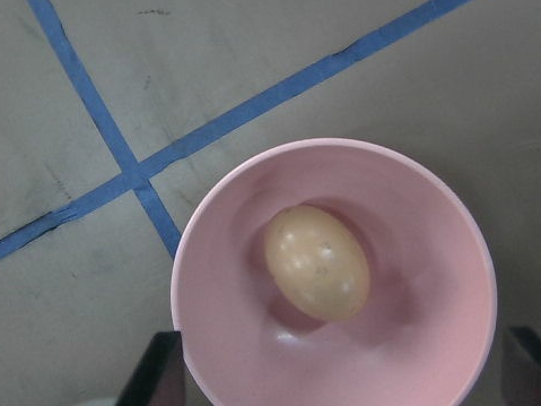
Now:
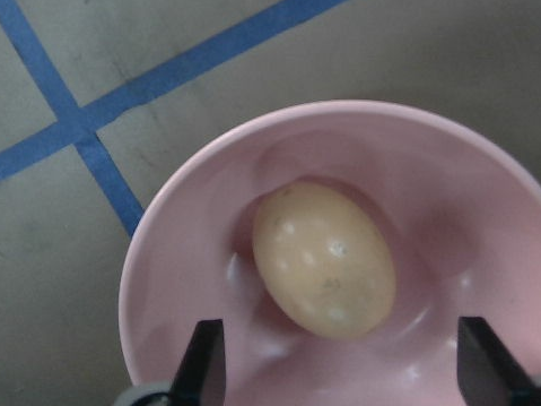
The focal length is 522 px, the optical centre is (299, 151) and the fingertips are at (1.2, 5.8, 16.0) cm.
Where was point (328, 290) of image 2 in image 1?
[321, 281]
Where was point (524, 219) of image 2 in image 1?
[449, 221]
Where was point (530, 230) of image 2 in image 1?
[455, 229]
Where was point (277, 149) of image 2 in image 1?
[278, 180]
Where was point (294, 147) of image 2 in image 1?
[290, 178]
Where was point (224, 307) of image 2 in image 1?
[245, 307]
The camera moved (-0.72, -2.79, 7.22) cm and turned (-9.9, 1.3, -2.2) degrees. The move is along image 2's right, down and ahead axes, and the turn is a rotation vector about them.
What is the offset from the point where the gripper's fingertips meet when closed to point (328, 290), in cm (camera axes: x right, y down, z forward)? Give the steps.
In image 1: (321, 281)
Lens distortion: small
Corrected for the turn = (321, 281) rotated by (9.9, -1.3, 2.2) degrees = (306, 189)
Parallax in y = 189 - 290 = -101 px
Pixels from centre = 189 - 151 = 38 px
Depth = (focal length * move down - pixels from centre * move ahead) / parallax = (522 * (-2.79) - 38 * 7.22) / (-101) = (-1456.38 - 274.36) / (-101) = -1730.74 / (-101) = 17.1 cm
Right of the camera = (x - centre x) * depth / focal length = (328 - 299) * 17.1 / 522 = 1.0 cm
Down from the camera = (y - centre y) * depth / focal length = (290 - 151) * 17.1 / 522 = 4.6 cm
Offset = (right, down, depth) - fingertips = (1.0, 4.6, 17.1) - (1.2, 5.8, 16.0) = (-0.2, -1.2, 1.1) cm
Between the fingers? maybe
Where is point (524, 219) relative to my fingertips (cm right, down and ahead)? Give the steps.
In image 1: (449, 221)
Lens distortion: small
Corrected for the turn = (449, 221) rotated by (9.9, -1.3, 2.2) degrees = (434, 136)
Parallax in x = 434 - 524 = -90 px
Pixels from centre = 434 - 299 = 135 px
Depth = (focal length * move right - pixels from centre * move ahead) / parallax = (522 * (-0.72) - 135 * 7.22) / (-90) = (-375.84 - 974.7) / (-90) = -1350.54 / (-90) = 15.0 cm
Right of the camera = (x - centre x) * depth / focal length = (524 - 299) * 15.0 / 522 = 6.5 cm
Down from the camera = (y - centre y) * depth / focal length = (219 - 151) * 15.0 / 522 = 2.0 cm
Offset = (right, down, depth) - fingertips = (6.5, 2.0, 15.0) - (1.2, 5.8, 16.0) = (5.3, -3.8, -1.0) cm
Between the fingers? no
